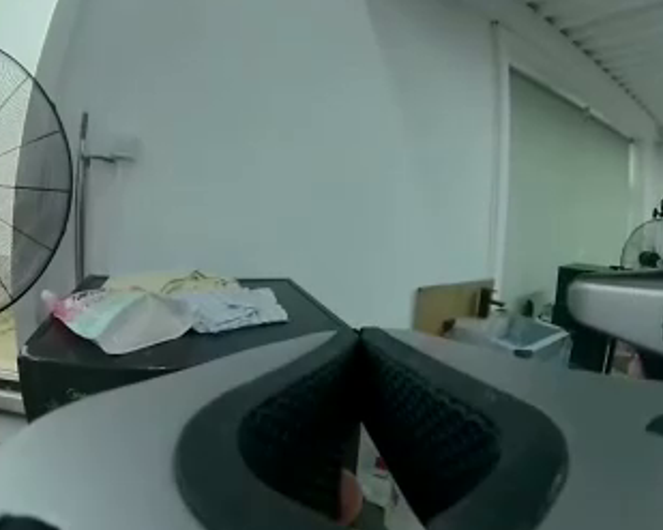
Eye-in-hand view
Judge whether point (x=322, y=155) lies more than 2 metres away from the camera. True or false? False
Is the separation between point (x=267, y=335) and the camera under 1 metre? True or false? True
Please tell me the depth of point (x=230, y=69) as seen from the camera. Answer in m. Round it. 1.03 metres
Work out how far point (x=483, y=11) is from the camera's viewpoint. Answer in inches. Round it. 59 inches
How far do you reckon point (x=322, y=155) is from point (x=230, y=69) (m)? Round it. 0.50 metres
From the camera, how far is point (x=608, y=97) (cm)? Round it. 247 centimetres
